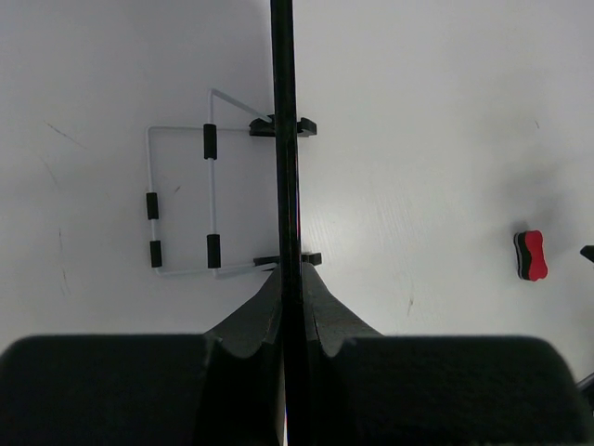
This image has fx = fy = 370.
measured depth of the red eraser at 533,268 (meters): 0.522
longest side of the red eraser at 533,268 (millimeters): 72
